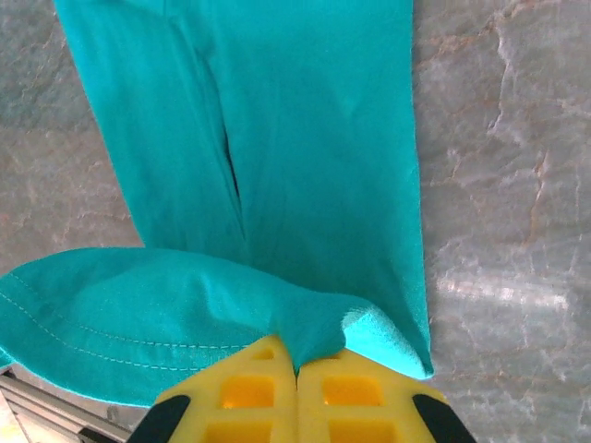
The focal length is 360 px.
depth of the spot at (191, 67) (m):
0.19
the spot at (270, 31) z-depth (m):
0.17
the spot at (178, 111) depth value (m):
0.21
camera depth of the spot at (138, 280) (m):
0.15
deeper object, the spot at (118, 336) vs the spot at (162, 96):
spot at (162, 96)
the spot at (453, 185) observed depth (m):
0.16
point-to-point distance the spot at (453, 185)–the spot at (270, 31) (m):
0.11
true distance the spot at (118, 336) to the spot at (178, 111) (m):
0.13
